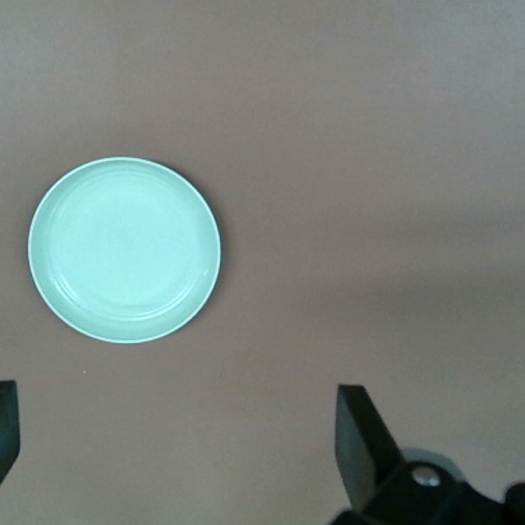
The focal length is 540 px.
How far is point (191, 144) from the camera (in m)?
0.568
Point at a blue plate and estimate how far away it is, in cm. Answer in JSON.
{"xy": [125, 240], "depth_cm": 57.9}
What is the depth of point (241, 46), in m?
0.552
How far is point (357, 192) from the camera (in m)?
0.576
